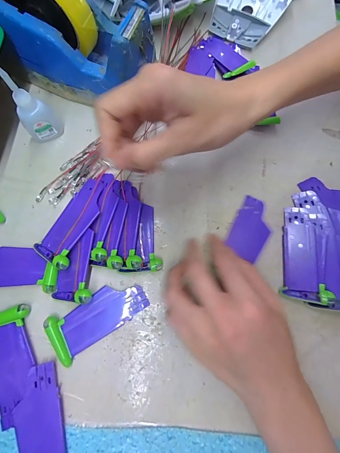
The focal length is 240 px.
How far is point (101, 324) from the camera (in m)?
0.222
